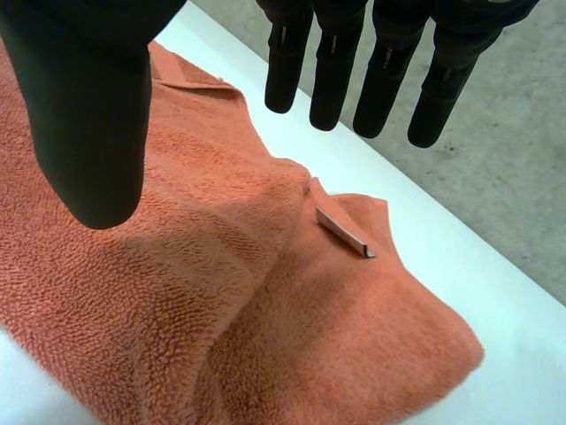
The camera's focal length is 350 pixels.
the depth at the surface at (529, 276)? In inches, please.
20.2 in
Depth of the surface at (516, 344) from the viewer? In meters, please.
0.323 m
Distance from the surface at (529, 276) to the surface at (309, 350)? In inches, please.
19.2 in
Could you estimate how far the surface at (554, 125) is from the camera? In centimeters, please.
46.7 cm
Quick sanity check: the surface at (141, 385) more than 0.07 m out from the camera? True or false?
true
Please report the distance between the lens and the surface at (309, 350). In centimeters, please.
17.8 cm
